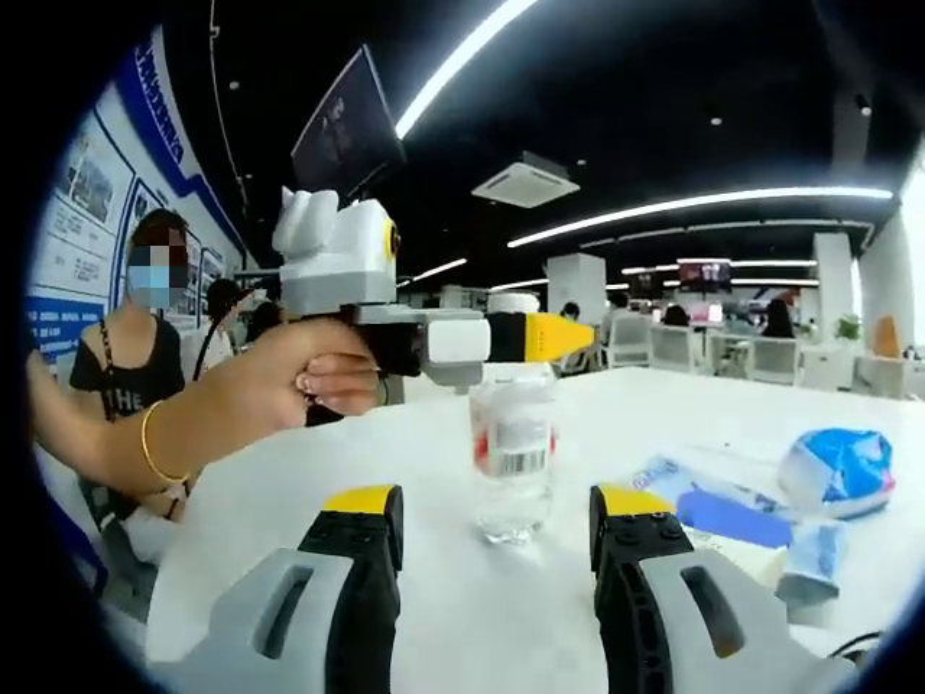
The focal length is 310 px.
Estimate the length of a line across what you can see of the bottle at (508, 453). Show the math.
Real span ~ 5.3 cm
Edge pixels: (474, 453), (554, 453)
Span in pixels = 554 - 474 = 80 px
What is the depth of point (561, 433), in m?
0.442
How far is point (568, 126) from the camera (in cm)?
244.6
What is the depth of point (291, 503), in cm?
22.4
